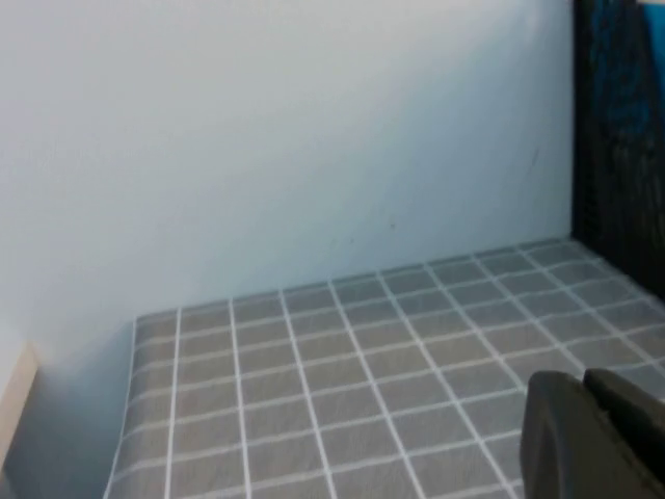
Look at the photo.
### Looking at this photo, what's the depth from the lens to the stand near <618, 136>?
53.0cm

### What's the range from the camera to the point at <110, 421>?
62.7cm

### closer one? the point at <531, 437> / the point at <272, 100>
The point at <531, 437>

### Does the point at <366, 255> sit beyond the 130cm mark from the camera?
No

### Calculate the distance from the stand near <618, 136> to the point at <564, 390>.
49.2cm

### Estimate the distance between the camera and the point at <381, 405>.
43.3cm

